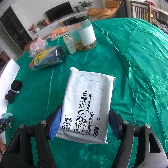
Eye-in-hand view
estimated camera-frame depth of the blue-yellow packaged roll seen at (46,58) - 8.6in.
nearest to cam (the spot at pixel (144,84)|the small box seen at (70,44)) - The spot at pixel (144,84).
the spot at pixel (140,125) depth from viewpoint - 4.1in.
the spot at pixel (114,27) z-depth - 11.3in.
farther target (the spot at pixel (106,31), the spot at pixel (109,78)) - The spot at pixel (106,31).
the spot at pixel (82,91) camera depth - 4.4in.
